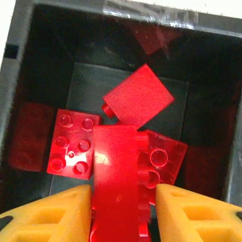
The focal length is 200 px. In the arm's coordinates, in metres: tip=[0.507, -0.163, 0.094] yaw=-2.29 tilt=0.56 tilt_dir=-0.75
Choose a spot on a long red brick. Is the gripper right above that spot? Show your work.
Long red brick: at (116, 172)
Going straight down, the gripper lands at: (124, 193)
Offset right in the image ≈ -0.004 m
Offset up in the image ≈ 0.010 m
Image right, in the arm's axes = (cos(yaw), sin(yaw)) = (cos(-2.29), sin(-2.29)) = (-0.659, -0.752)
Image up, in the arm's axes = (-sin(yaw), cos(yaw)) = (0.752, -0.659)
Move = offset right × image right + offset up × image up = -0.004 × (-0.659, -0.752) + 0.010 × (0.752, -0.659) = (0.010, -0.004) m
Target = tip + move = (0.507, -0.163) + (0.010, -0.004) = (0.517, -0.167) m
Distance to move = √(0.010² + (-0.004)²) = 0.011 m
Lined up (within 0.02 m)? 0.011 < 0.02, so yes
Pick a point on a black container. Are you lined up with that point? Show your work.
Black container: at (3, 111)
Going straight down, the gripper lands at: (124, 193)
Offset right in the image ≈ -0.055 m
Offset up in the image ≈ 0.038 m
Image right, in the arm's axes = (cos(yaw), sin(yaw)) = (cos(-2.29), sin(-2.29)) = (-0.659, -0.752)
Image up, in the arm's axes = (-sin(yaw), cos(yaw)) = (0.752, -0.659)
Move = offset right × image right + offset up × image up = -0.055 × (-0.659, -0.752) + 0.038 × (0.752, -0.659) = (0.065, 0.016) m
Target = tip + move = (0.507, -0.163) + (0.065, 0.016) = (0.572, -0.147) m
Distance to move = √(0.065² + 0.016²) = 0.067 m
Lined up (within 0.02 m)? 0.067 ≥ 0.02, so no
